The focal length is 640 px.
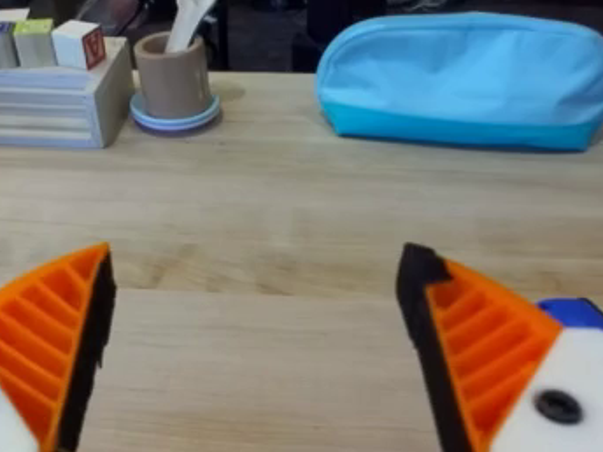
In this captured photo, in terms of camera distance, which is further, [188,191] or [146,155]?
[146,155]

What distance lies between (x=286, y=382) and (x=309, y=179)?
0.636 feet

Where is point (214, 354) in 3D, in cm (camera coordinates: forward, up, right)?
(36.1, -7.3, -5.0)

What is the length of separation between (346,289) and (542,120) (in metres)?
0.232

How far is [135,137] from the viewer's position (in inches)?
21.26

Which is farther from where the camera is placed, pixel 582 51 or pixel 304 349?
pixel 582 51

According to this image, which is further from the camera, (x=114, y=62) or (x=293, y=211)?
(x=114, y=62)

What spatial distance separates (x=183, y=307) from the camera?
38.8cm

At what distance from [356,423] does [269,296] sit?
10.0cm

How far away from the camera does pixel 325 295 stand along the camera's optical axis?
0.402m

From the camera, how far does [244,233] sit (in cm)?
44.6

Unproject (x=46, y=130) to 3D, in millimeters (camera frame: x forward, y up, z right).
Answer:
(522, 80, -214)

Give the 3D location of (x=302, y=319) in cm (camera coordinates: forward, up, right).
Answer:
(38.5, -5.6, 0.0)

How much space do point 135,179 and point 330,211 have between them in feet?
0.502

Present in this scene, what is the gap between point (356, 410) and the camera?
33.7 centimetres

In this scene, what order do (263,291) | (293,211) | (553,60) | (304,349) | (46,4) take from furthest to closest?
1. (46,4)
2. (553,60)
3. (293,211)
4. (263,291)
5. (304,349)

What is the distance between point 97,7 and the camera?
2644mm

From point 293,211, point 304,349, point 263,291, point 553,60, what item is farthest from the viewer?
point 553,60

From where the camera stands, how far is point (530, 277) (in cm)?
42.4

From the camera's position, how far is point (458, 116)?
52.3 cm

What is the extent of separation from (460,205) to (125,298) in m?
0.249

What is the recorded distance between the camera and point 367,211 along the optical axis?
1.548ft

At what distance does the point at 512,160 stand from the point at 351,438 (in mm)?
299
